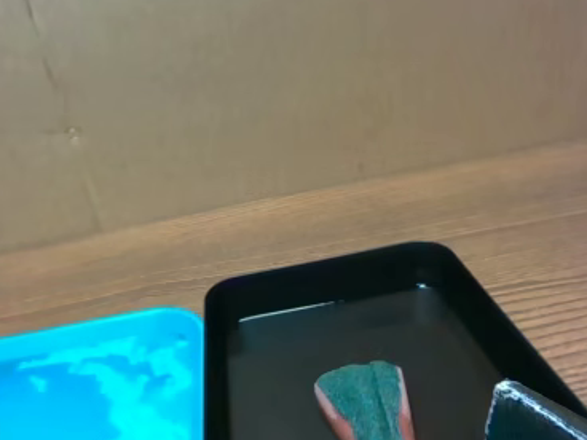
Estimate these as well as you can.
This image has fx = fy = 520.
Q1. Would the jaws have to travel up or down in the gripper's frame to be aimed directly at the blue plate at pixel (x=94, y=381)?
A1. down

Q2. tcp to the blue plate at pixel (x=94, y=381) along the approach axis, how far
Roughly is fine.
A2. 231 mm

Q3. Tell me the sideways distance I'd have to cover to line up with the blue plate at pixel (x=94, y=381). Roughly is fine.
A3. 109 mm to the left

